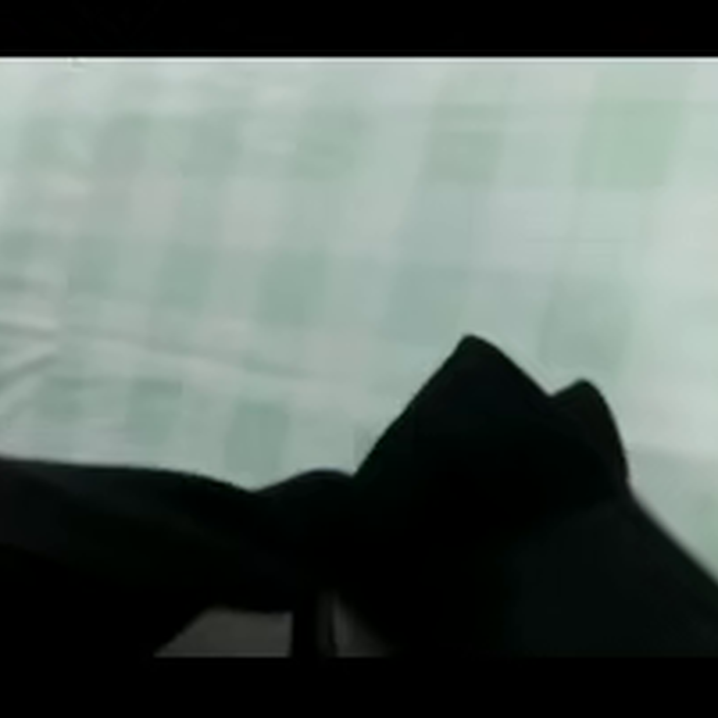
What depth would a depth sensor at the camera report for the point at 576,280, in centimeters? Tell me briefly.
36.0 cm, roughly.

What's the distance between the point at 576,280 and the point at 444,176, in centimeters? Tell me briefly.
About 8.3 cm apart.

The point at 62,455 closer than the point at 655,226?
No.

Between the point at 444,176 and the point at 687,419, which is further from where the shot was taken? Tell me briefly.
Looks like the point at 444,176.

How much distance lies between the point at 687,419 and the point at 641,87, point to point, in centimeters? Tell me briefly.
approx 14.2 cm

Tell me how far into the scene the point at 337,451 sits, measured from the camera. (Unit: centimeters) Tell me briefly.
About 40.1 cm from the camera.

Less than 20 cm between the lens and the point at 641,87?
No.

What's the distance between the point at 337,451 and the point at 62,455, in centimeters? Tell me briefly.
19.6 cm or so.

